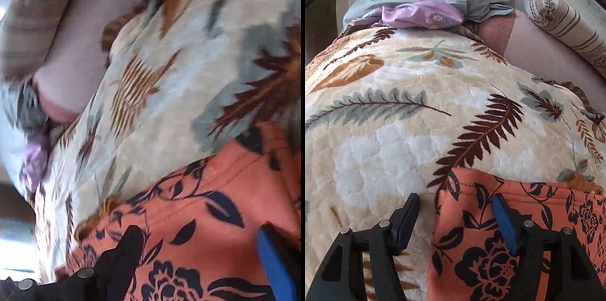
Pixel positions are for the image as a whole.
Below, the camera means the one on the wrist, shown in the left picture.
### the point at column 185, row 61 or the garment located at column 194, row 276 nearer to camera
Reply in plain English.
Of the two, the point at column 185, row 61 and the garment located at column 194, row 276, the one nearest the camera is the garment located at column 194, row 276.

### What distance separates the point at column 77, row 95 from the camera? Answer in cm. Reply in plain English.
The point at column 77, row 95 sits 56.4 cm from the camera.

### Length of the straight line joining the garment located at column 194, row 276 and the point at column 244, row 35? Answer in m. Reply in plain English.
The distance of the garment located at column 194, row 276 from the point at column 244, row 35 is about 0.188 m.

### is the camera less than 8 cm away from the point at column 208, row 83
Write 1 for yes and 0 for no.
0

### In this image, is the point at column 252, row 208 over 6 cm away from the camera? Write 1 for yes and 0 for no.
1

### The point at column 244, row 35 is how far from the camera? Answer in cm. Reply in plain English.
Measured from the camera, the point at column 244, row 35 is 15.8 cm away.

